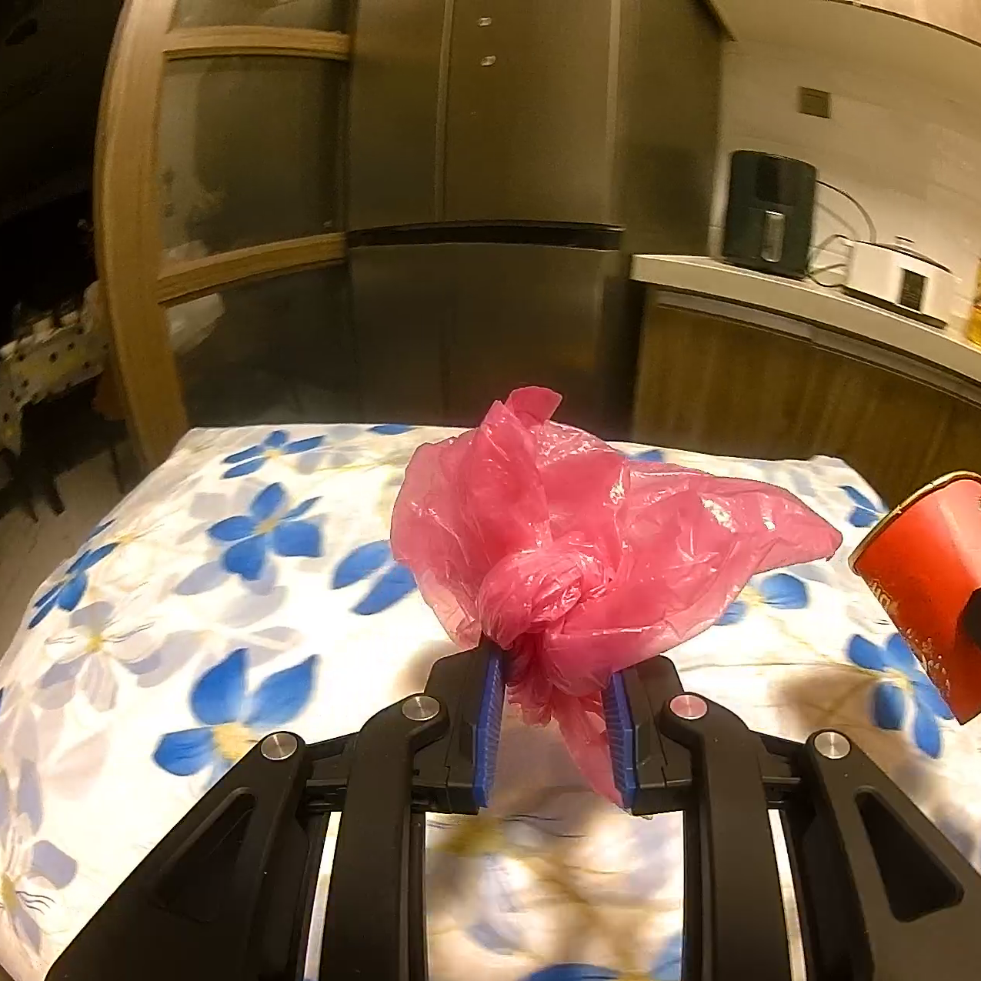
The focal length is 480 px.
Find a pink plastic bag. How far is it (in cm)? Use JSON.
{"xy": [584, 557], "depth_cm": 9.6}
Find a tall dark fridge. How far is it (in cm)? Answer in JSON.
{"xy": [528, 144], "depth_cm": 64.9}
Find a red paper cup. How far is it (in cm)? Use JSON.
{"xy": [947, 543], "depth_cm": 12.7}
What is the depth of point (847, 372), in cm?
68.9
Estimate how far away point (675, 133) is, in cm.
76.2
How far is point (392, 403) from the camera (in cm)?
113.8
